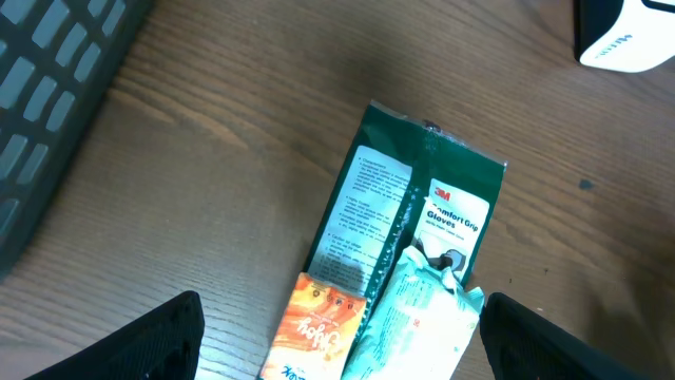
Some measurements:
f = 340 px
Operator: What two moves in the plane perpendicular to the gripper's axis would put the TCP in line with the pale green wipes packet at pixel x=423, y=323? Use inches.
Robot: right: 2.4 / down: 4.8
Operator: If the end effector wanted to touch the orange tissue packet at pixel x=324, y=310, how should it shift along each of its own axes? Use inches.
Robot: left: 0.4 / down: 4.1 / forward: 4.1
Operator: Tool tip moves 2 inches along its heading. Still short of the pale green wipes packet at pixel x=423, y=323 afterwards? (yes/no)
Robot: Yes.
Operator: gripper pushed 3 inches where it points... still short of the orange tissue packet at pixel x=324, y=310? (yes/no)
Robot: Yes.
